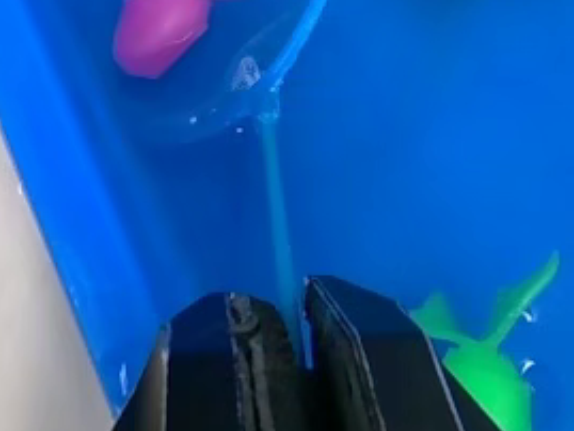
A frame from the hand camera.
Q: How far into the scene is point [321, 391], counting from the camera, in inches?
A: 2.9 in.
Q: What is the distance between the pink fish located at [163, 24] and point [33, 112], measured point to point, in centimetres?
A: 6.3 cm.
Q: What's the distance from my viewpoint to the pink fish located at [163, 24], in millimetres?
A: 169 mm.
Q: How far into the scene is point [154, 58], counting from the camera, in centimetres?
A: 17.1 cm.
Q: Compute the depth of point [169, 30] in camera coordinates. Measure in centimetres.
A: 16.9 cm.
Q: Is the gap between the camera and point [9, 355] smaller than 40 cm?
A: Yes.
